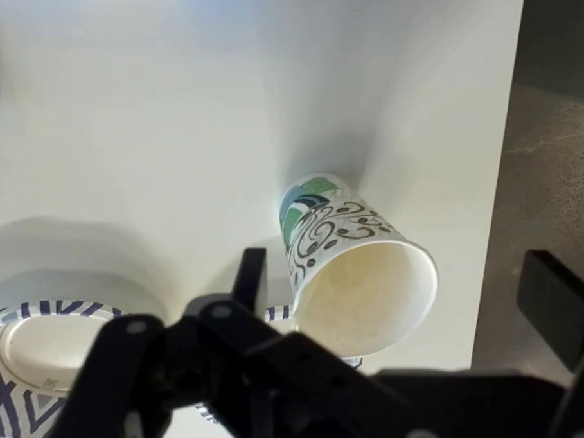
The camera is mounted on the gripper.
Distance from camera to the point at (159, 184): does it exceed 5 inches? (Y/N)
Y.

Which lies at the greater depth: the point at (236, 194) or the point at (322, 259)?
point at (236, 194)

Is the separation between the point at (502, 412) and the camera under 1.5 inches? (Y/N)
N.

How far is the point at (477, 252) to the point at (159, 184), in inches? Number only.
11.2

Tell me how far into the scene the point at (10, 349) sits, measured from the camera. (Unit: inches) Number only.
14.4

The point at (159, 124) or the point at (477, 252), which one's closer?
point at (159, 124)

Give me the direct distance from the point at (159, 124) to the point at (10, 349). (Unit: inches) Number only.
8.5

